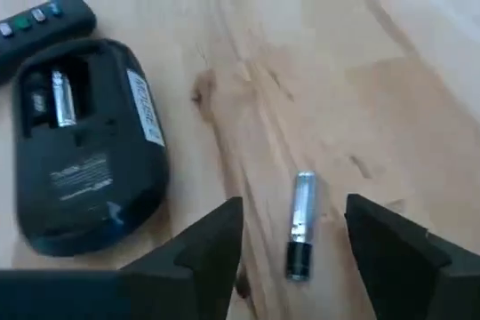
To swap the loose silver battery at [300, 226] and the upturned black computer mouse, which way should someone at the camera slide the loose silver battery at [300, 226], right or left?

left

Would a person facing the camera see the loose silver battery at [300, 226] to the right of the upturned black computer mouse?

no

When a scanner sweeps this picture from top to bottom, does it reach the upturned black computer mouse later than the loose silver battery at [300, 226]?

no

